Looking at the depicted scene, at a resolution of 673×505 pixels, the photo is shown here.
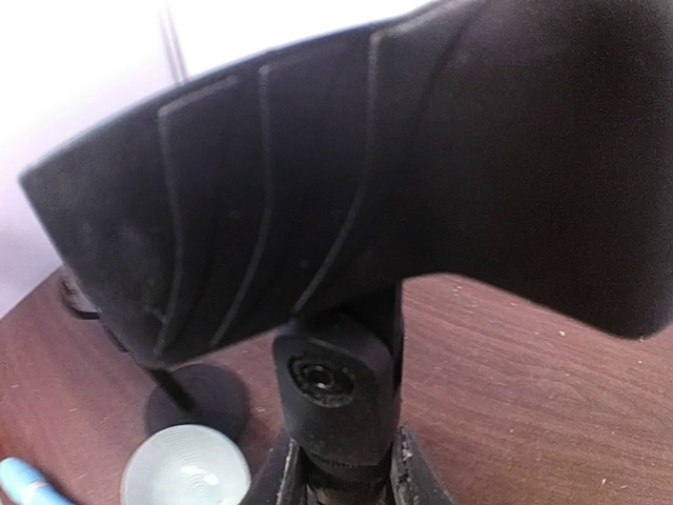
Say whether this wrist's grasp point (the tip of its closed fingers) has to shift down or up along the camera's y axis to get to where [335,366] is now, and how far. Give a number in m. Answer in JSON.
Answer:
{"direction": "up", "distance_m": 0.037}

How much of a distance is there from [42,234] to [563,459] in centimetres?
85.6

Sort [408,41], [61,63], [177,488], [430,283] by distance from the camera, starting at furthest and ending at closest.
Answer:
[61,63] > [430,283] > [177,488] > [408,41]

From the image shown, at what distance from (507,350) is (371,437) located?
1.091 ft

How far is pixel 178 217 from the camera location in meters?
0.039

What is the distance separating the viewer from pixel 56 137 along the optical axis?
0.508 meters

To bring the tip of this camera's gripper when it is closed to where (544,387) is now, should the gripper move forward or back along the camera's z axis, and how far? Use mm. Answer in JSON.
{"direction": "forward", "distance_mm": 205}

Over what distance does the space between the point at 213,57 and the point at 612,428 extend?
874mm

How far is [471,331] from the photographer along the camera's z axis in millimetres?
363

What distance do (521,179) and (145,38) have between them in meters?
0.850

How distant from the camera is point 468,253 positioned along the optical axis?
0.043 metres

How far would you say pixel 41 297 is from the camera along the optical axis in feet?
1.548

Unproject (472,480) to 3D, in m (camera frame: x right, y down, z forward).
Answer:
(0.110, 0.193, 0.243)

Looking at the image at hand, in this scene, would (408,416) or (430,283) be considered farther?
(430,283)

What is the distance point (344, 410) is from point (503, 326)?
36.0 cm

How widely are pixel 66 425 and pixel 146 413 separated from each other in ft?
0.410

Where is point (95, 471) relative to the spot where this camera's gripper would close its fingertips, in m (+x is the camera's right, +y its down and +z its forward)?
(-0.255, 0.173, 0.163)

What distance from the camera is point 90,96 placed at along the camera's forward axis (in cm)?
54.4

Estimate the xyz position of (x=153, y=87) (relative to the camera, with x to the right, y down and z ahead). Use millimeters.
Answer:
(-420, -361, 662)

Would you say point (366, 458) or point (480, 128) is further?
point (366, 458)

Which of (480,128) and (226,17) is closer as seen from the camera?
(480,128)

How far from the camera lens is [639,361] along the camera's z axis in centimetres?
29.0

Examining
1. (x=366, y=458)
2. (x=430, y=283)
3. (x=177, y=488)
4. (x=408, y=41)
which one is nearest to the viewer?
(x=408, y=41)

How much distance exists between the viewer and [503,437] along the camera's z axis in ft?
0.877

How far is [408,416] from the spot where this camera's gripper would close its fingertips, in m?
0.236

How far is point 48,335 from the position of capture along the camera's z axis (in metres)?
0.403

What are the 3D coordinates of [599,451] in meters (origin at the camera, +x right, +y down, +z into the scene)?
(0.238, 0.186, 0.232)
